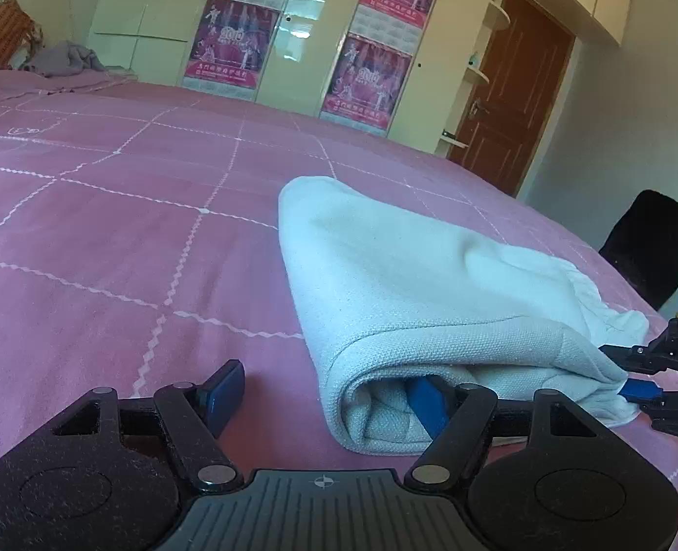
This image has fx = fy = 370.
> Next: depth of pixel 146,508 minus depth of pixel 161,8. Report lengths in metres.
-1.26
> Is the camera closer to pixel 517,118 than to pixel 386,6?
Nope.
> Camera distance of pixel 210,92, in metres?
1.63
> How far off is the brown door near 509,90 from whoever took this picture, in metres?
2.36
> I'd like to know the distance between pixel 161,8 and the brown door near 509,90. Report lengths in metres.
2.42
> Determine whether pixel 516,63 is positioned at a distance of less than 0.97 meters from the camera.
Nope.
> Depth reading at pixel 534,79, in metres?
2.34
